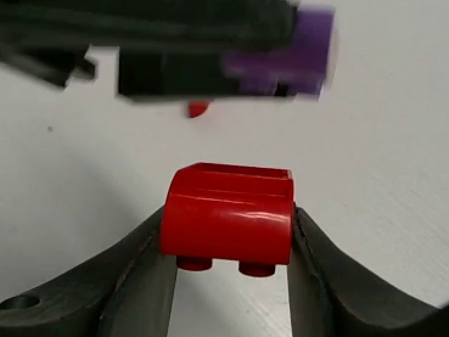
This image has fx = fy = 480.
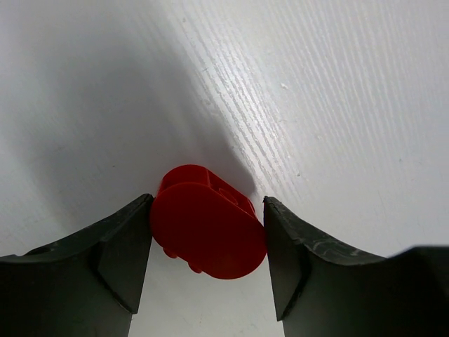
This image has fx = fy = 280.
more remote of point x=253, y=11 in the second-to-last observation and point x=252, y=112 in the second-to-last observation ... Point x=252, y=112 in the second-to-last observation
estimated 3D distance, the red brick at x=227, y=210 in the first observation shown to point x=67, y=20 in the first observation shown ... 63 millimetres
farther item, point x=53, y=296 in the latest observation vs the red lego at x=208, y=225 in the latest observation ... The red lego at x=208, y=225 in the latest observation
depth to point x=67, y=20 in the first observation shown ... 122 millimetres
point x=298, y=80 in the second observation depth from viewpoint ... 151 millimetres
